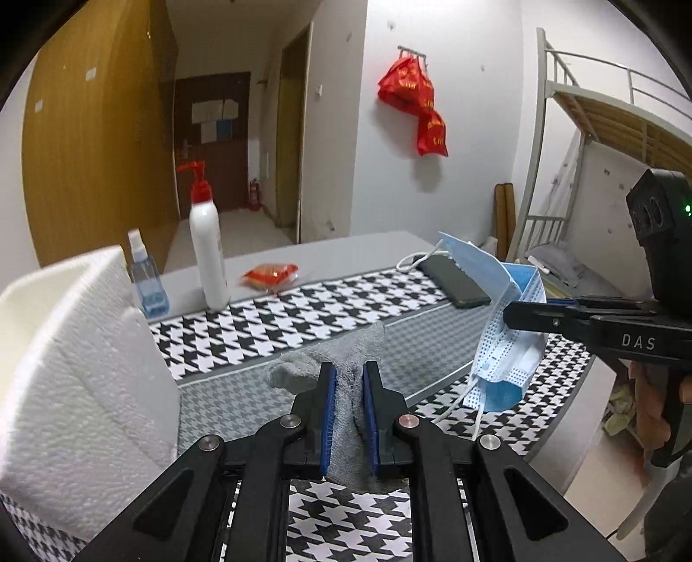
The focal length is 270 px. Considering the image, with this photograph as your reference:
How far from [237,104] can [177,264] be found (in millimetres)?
2361

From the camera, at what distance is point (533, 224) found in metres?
1.226

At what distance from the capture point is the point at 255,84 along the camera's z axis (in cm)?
250.7

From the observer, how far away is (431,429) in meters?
0.074

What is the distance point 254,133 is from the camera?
2.955 metres

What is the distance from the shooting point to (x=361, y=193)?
1.347 metres

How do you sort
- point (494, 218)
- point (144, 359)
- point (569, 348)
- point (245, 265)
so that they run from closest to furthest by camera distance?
point (144, 359)
point (569, 348)
point (245, 265)
point (494, 218)

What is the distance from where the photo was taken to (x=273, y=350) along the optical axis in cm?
29.0

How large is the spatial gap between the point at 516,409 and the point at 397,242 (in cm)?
44.5

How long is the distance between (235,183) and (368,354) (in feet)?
12.638

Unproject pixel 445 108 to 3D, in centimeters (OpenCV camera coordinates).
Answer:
(60.3, -119.0, 124.7)

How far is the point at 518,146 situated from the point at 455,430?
2.524m

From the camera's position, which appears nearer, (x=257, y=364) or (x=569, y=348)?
(x=257, y=364)

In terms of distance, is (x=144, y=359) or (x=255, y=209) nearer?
(x=144, y=359)

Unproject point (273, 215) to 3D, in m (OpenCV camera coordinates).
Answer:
(-0.886, -1.005, 2.955)

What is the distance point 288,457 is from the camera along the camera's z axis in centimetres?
6.7

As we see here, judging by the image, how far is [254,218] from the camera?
3.097 meters

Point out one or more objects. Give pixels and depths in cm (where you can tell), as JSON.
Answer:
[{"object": "white foam box", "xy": [78, 371]}, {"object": "pump bottle", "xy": [207, 241], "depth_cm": 28.9}, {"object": "small spray bottle", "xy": [144, 276], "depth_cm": 28.7}, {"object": "houndstooth tablecloth", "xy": [268, 320], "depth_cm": 33.4}, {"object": "red packet", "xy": [270, 274], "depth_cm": 38.6}]
